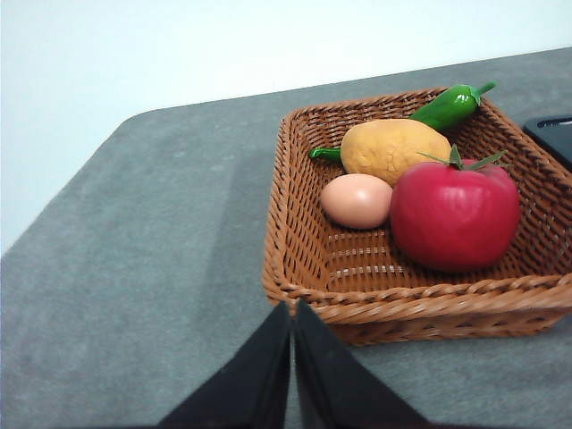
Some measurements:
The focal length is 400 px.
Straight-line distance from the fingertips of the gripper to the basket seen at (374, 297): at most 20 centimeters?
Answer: Yep.
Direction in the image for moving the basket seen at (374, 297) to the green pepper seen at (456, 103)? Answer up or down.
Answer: Up.
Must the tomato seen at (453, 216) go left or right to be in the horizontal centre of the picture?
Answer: Left.
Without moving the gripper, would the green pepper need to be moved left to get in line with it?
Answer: Yep.
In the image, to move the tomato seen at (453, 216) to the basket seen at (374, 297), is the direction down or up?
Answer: Down.
